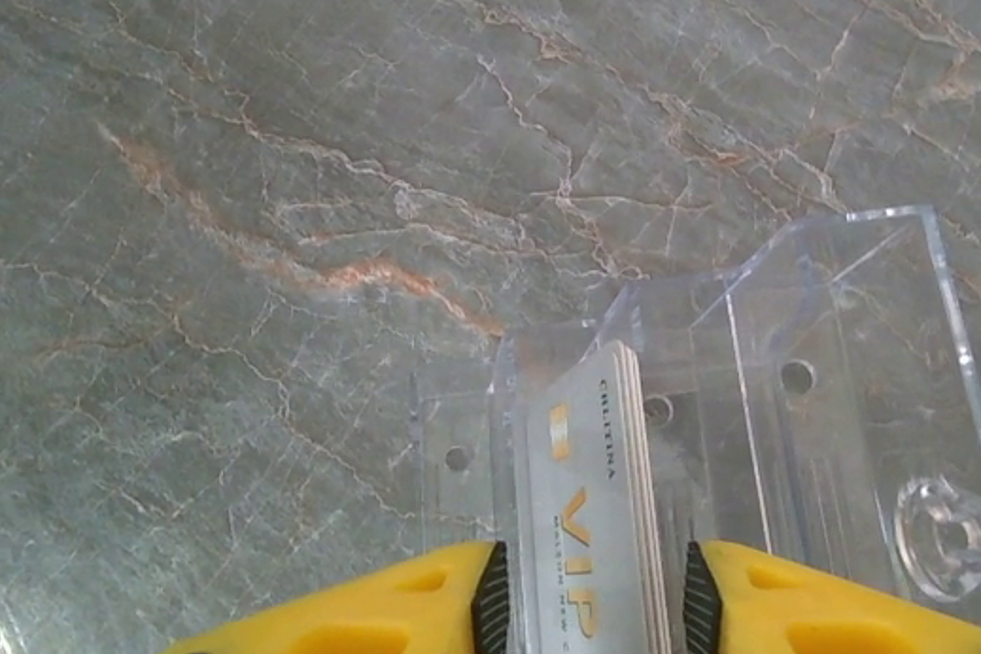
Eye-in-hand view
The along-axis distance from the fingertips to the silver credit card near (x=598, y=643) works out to 20 mm.
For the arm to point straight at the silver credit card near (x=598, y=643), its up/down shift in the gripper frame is 37 mm down.
